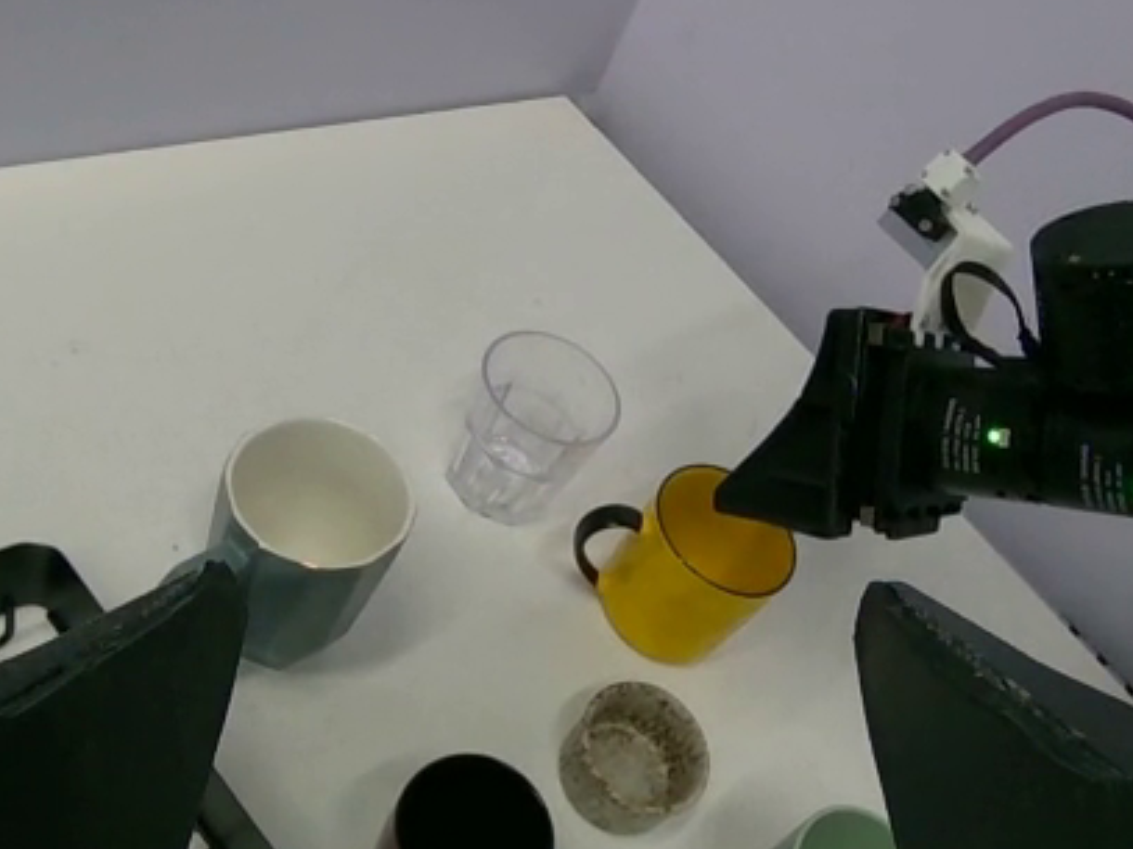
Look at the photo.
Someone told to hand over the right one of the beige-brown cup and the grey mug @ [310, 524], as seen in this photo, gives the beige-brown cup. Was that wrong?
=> No
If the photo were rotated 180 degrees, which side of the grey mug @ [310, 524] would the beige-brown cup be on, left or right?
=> Left
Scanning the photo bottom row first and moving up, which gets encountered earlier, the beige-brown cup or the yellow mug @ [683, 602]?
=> The beige-brown cup
